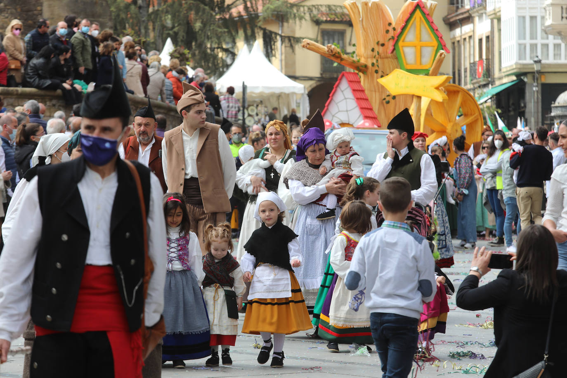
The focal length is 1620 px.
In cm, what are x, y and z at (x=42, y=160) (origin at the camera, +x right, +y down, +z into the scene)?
(-175, -21, 1173)

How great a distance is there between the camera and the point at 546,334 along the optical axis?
8453mm

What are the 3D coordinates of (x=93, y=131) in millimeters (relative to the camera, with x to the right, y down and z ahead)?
(-777, -233, 6598)

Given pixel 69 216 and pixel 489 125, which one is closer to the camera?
pixel 69 216

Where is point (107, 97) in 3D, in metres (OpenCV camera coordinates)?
(-0.72, -0.37, 6.60)

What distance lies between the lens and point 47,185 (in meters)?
6.48

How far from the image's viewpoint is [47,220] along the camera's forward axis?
6418 mm

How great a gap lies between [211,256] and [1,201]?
6652 millimetres

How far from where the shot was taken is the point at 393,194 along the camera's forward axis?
29.8 feet

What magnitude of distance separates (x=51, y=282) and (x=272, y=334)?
7770 mm

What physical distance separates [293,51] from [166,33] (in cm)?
876

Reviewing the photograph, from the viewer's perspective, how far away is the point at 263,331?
12.7m

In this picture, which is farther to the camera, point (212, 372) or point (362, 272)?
point (212, 372)

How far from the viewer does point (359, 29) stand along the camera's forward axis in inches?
1542

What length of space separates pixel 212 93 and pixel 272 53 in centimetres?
2957

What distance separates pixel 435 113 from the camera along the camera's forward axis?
3562cm

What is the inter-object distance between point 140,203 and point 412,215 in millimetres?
7756

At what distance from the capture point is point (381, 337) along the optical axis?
8.94m

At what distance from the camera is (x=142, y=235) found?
6680mm

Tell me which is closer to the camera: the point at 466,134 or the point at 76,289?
the point at 76,289

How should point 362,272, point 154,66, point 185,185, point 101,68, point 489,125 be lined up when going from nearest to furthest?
1. point 101,68
2. point 362,272
3. point 185,185
4. point 154,66
5. point 489,125

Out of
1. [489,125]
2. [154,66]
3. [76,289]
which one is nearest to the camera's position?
[76,289]

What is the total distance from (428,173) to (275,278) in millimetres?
2363
